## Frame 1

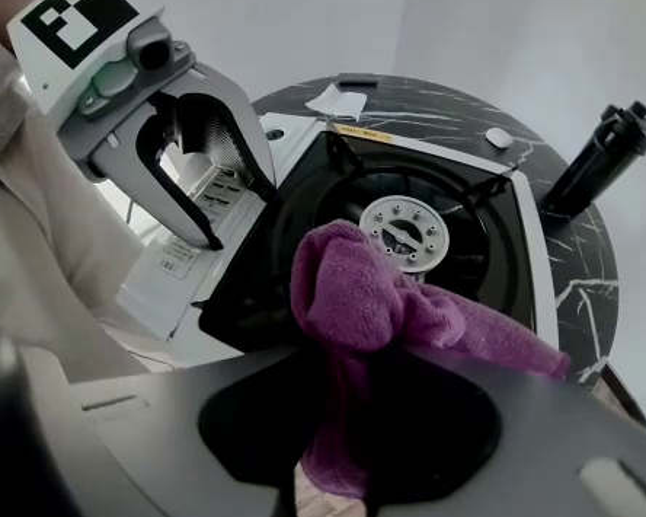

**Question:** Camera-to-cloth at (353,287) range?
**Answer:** Around 9.5cm.

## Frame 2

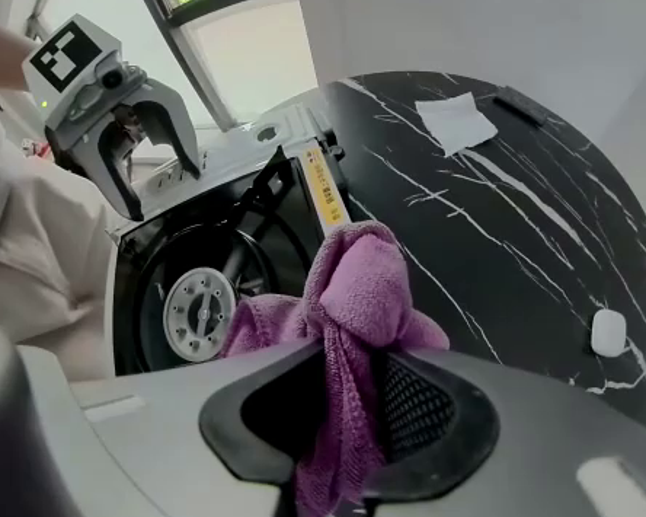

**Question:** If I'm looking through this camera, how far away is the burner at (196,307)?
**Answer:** Around 16.3cm.

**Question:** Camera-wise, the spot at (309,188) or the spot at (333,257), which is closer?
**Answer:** The spot at (333,257).

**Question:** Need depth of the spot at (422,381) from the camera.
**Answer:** Around 6.9cm.

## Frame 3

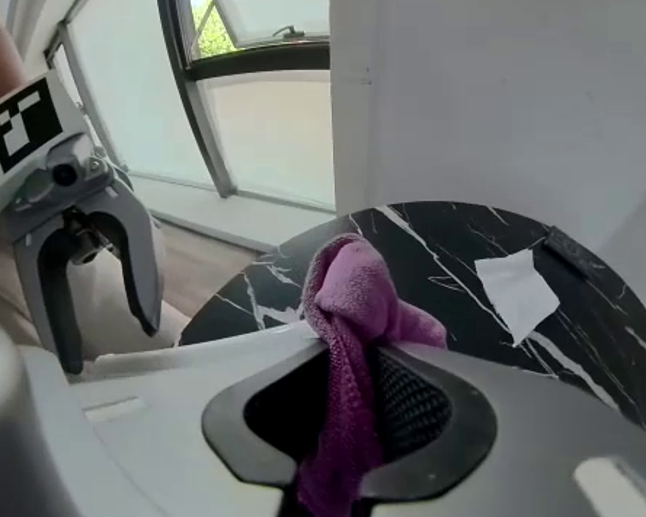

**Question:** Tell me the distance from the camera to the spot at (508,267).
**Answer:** Around 24.3cm.

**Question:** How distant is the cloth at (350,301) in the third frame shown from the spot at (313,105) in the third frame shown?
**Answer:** Around 93.6cm.

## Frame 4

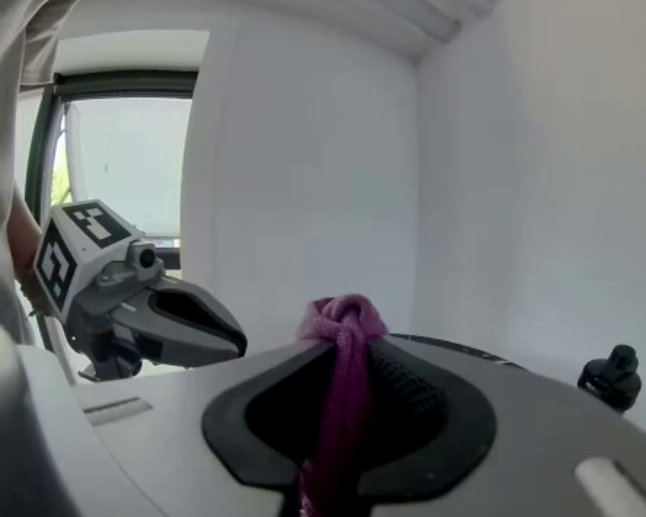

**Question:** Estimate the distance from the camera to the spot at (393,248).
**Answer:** Around 102.4cm.

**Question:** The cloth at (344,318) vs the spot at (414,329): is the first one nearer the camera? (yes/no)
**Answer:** Yes.

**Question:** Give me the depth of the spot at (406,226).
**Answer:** Around 103.8cm.

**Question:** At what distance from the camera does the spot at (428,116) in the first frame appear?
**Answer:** Around 36.8cm.

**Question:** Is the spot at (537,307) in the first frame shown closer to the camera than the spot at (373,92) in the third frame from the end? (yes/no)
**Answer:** Yes.

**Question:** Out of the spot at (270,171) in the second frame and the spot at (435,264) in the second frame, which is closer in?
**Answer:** The spot at (270,171) in the second frame.

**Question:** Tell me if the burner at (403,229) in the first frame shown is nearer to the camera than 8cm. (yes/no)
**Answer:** No.

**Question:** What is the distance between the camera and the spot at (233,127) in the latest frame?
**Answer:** Around 68.1cm.

